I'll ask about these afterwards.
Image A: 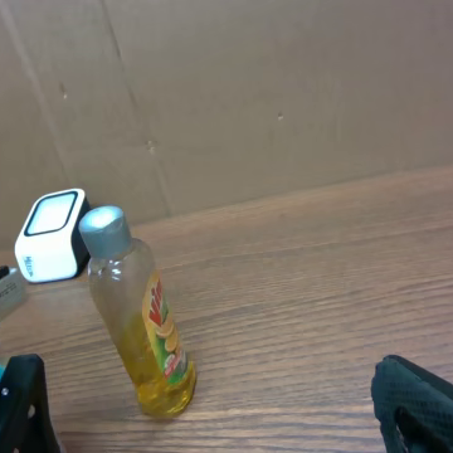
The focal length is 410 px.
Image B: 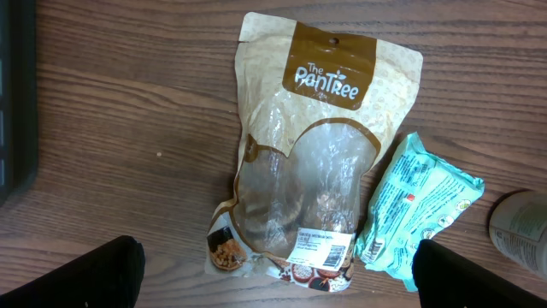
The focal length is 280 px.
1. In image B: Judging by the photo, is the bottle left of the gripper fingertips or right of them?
Right
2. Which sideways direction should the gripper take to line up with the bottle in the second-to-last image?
Left
